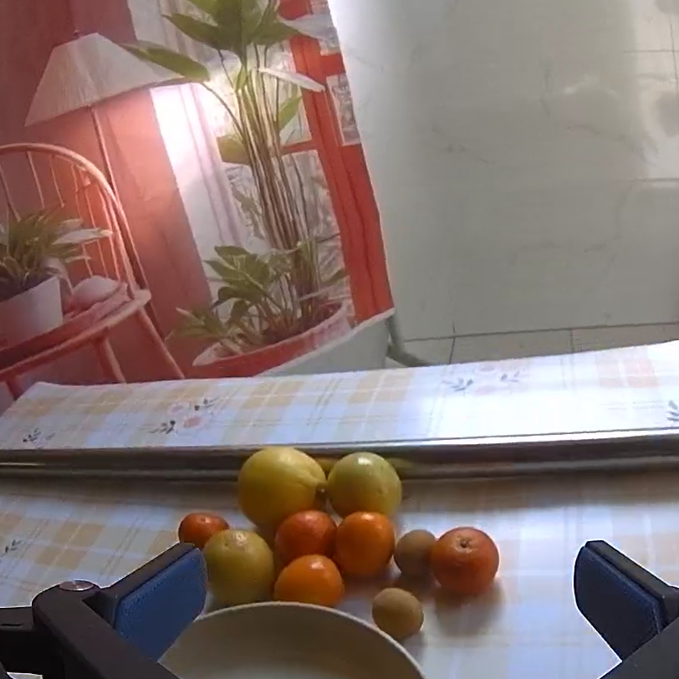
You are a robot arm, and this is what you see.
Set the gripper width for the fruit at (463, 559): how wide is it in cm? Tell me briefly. It measures about 3.5 cm.
